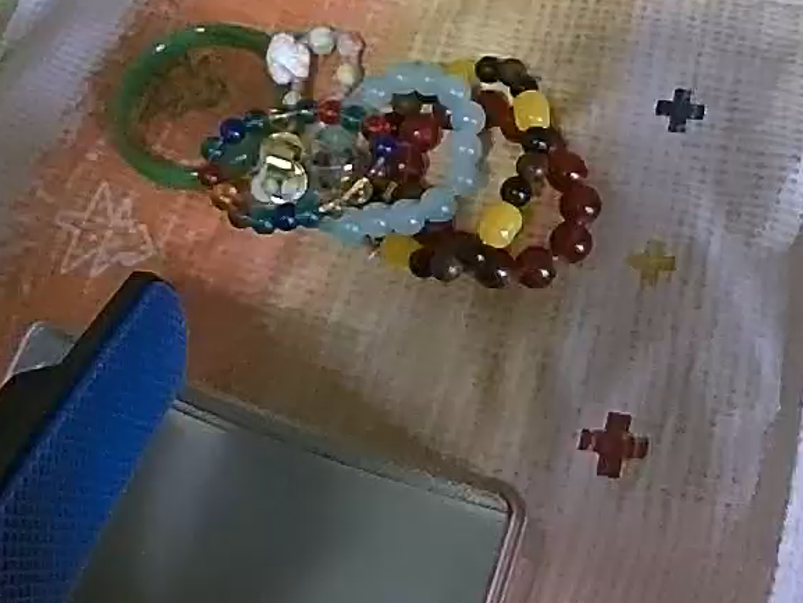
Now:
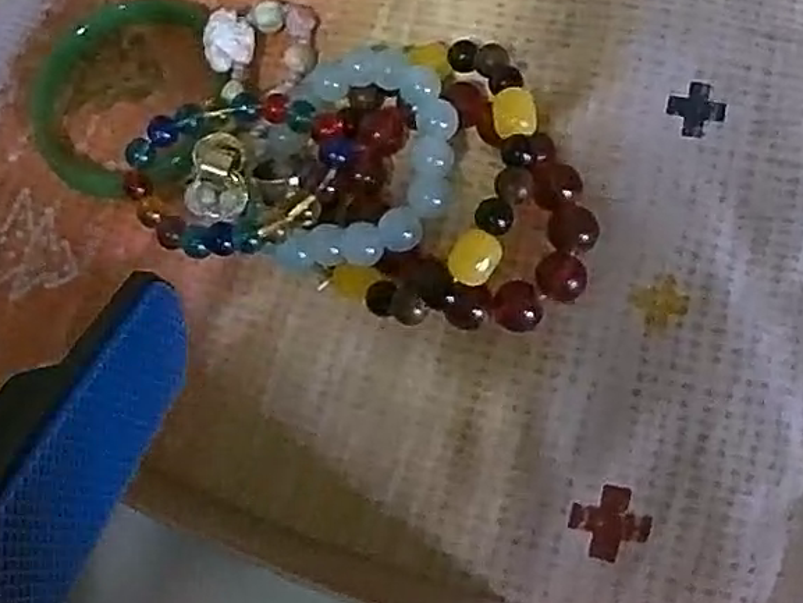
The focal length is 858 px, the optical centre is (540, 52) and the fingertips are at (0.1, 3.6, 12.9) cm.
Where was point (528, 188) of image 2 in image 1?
[543, 170]
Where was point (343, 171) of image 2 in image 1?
[389, 161]
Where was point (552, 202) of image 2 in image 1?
[563, 183]
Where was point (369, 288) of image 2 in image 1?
[411, 255]
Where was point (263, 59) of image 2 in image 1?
[317, 75]
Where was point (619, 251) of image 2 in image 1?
[619, 222]
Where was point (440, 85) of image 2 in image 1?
[470, 91]
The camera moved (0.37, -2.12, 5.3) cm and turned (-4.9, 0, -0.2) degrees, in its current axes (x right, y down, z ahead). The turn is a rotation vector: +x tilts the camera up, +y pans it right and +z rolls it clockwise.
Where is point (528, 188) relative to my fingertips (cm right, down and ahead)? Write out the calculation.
In image 1: (543, 170)
Lens distortion: small
Without the rotation = (543, 170) rotated by (4.9, 0, 0.2) degrees = (543, 96)
Shift in y = 96 - 188 = -92 px
Pixels from centre = 96 - 52 = 44 px
Depth = (focal length × move down - pixels from centre × move ahead) / shift = (858 × (-2.12) - 44 × 5.3) / (-92) = (-1818.96 - 233.2) / (-92) = -2052.16 / (-92) = 22.3 cm
Right of the camera = (x - centre x) × depth / focal length = (528 - 540) × 22.3 / 858 = -0.3 cm
Down from the camera = (y - centre y) × depth / focal length = (188 - 52) × 22.3 / 858 = 3.5 cm
Offset = (right, down, depth) - fingertips = (-0.3, 3.5, 22.3) - (0.1, 3.6, 12.9) = (-0.4, -0.1, 9.4) cm
Between the fingers? no
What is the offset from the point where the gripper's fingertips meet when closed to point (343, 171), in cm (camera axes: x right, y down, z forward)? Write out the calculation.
In image 1: (389, 161)
Lens distortion: small
Without the rotation = (389, 161) rotated by (4.9, 0, 0.2) degrees = (390, 87)
Shift in y = 87 - 171 = -84 px
Pixels from centre = 87 - 52 = 35 px
Depth = (focal length × move down - pixels from centre × move ahead) / shift = (858 × (-2.12) - 35 × 5.3) / (-84) = (-1818.96 - 185.5) / (-84) = -2004.46 / (-84) = 23.9 cm
Right of the camera = (x - centre x) × depth / focal length = (343 - 540) × 23.9 / 858 = -5.5 cm
Down from the camera = (y - centre y) × depth / focal length = (171 - 52) × 23.9 / 858 = 3.3 cm
Offset = (right, down, depth) - fingertips = (-5.5, 3.3, 23.9) - (0.1, 3.6, 12.9) = (-5.6, -0.3, 11.0) cm
Between the fingers? no
